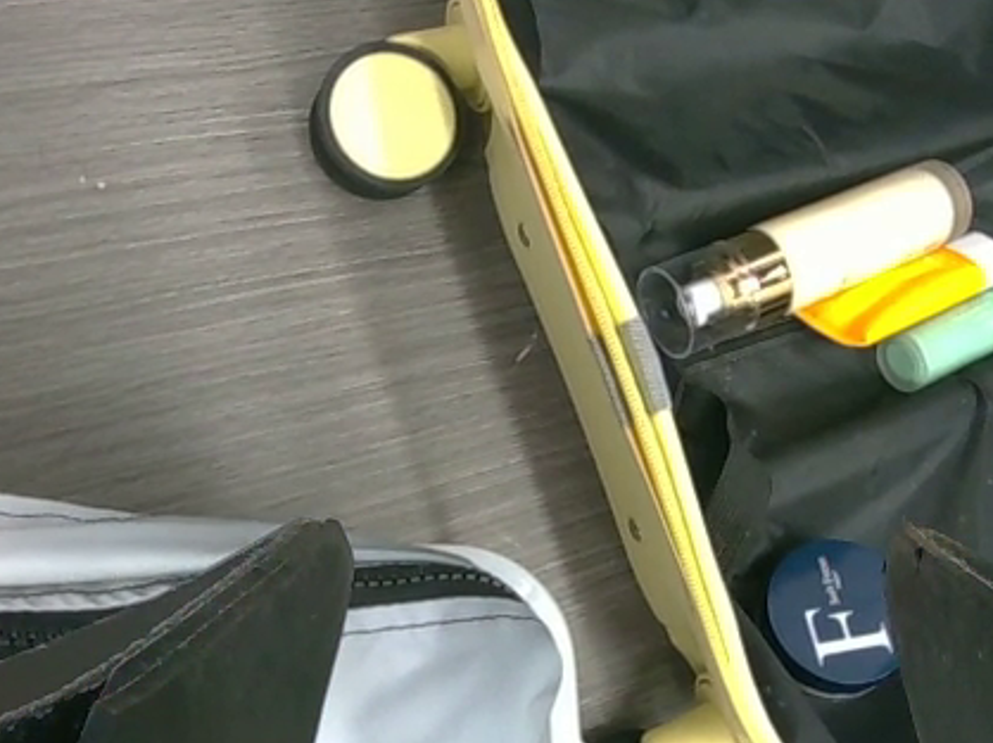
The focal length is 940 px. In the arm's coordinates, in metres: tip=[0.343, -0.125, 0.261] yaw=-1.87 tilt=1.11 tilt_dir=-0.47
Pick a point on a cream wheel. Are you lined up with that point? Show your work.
Cream wheel: pixel (383, 124)
Spot straight below the gripper: (501, 570)
Offset right in the picture ≈ -0.031 m
Offset up in the picture ≈ 0.168 m
Picture right, in the arm's axes = (cos(yaw), sin(yaw)) = (cos(-1.87), sin(-1.87)) = (-0.295, -0.956)
Picture up, in the arm's axes = (-sin(yaw), cos(yaw)) = (0.956, -0.295)
Move = offset right · picture right + offset up · picture up = -0.031 · (-0.295, -0.956) + 0.168 · (0.956, -0.295) = (0.170, -0.020) m
Target = tip + move = (0.343, -0.125) + (0.170, -0.020) = (0.513, -0.145) m
Distance to move = √(0.170² + (-0.020)²) = 0.171 m
Lined up (within 0.02 m)? 0.171 ≥ 0.02, so no
